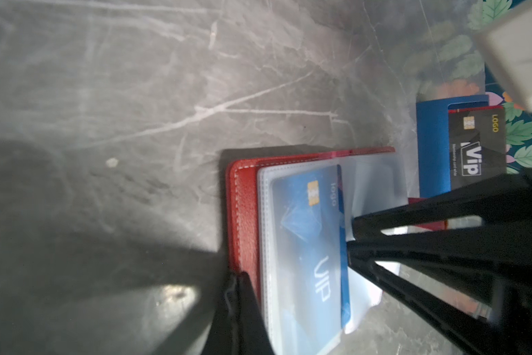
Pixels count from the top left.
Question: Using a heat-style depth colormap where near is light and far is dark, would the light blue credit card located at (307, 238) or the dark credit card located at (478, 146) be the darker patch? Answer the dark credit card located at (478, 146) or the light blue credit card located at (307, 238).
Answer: the dark credit card

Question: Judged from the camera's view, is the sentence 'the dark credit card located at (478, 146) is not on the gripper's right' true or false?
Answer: false

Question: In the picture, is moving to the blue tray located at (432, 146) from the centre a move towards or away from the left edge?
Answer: away from

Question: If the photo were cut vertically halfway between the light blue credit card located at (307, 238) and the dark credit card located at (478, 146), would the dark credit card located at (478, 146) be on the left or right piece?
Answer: right

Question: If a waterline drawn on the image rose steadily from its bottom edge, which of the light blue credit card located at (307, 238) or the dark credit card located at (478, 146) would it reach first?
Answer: the light blue credit card

